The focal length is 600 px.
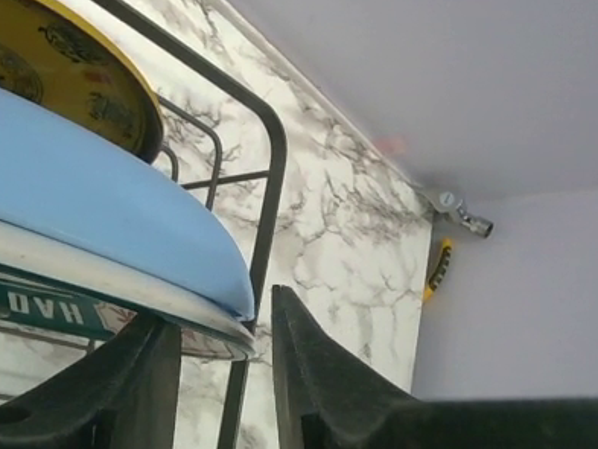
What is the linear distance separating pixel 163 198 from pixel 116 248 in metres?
0.02

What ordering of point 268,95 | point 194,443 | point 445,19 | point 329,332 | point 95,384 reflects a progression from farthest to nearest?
point 329,332, point 268,95, point 445,19, point 194,443, point 95,384

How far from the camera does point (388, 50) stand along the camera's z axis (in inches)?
18.03

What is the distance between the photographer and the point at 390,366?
0.56 metres

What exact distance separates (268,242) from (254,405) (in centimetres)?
18.8

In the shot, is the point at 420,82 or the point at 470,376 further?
the point at 470,376

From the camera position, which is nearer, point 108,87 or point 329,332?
point 108,87

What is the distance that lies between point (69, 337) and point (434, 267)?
0.43 metres

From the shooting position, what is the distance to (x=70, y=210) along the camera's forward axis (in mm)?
104

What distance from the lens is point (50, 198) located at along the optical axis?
0.10 metres

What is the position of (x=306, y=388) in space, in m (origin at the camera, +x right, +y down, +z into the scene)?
(0.001, 0.023, 0.084)

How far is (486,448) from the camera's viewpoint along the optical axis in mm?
33

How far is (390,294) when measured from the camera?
1.881ft

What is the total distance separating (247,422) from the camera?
16.31 inches

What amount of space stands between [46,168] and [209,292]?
45 mm

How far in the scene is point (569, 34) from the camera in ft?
1.34

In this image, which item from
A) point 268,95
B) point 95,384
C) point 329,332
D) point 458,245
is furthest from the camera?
point 458,245

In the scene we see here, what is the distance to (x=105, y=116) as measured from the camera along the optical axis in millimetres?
228

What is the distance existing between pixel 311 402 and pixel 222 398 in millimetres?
337

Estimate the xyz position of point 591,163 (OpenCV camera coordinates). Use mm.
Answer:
(257, -54, 547)

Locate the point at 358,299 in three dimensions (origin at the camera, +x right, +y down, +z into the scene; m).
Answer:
(0.051, 0.065, 0.531)

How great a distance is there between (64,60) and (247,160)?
0.24 m
